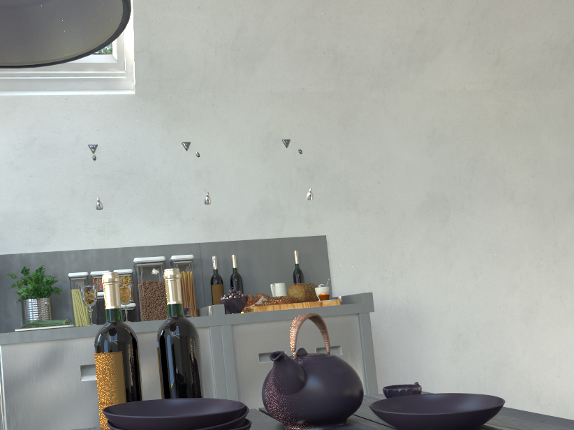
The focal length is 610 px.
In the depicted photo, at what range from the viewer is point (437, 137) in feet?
13.3

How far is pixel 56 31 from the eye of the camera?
43.9 inches

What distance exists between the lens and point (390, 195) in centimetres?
388

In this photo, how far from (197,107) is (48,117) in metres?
0.85

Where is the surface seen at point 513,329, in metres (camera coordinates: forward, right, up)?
(3.96, 1.42, -0.73)

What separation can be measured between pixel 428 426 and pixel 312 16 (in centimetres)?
296

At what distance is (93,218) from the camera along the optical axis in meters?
3.34

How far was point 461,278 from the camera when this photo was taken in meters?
3.91

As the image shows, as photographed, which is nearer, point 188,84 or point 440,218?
point 188,84

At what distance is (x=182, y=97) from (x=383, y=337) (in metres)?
1.85

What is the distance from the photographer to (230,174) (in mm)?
3615

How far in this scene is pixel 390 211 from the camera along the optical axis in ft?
12.7

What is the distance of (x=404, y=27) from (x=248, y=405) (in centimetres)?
236

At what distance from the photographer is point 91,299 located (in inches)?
109

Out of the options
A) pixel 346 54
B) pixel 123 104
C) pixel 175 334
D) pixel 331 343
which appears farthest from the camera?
pixel 346 54

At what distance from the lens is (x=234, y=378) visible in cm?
283

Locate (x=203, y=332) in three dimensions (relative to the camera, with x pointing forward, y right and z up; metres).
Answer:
(2.86, -0.40, -0.56)

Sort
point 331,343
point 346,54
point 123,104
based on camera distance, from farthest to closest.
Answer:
point 346,54 > point 123,104 > point 331,343

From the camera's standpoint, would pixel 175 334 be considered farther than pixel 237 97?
No

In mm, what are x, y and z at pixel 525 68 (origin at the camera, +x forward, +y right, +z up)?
(4197, 1524, 919)

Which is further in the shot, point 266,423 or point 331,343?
point 331,343

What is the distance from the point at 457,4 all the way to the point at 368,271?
5.32 ft

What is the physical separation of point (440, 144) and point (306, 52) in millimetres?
1045
